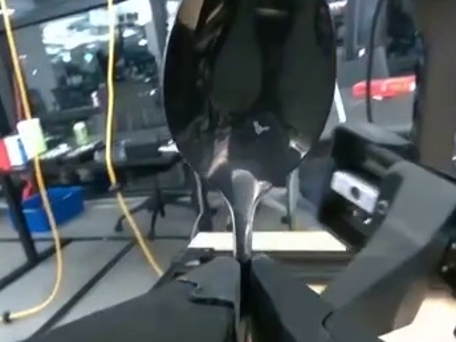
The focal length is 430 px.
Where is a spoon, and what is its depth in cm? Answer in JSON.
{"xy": [248, 72], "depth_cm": 11.5}
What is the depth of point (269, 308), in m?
0.078
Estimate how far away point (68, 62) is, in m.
3.777
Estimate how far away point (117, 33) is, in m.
3.598
